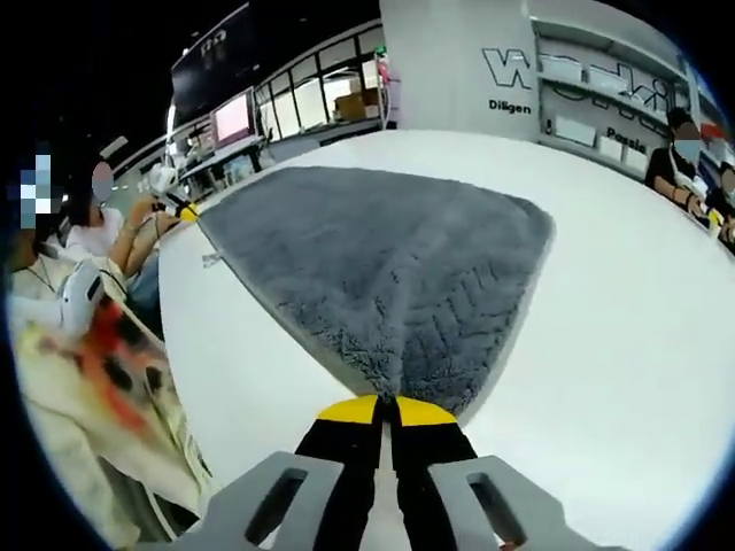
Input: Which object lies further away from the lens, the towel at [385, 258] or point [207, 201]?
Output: Point [207, 201]
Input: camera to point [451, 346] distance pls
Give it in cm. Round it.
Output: 14 cm
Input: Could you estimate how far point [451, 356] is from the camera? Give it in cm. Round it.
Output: 13 cm
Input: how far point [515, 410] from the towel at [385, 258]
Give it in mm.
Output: 155 mm
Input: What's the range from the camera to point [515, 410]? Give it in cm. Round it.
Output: 11 cm
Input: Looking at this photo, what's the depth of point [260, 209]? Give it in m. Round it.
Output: 0.39 m
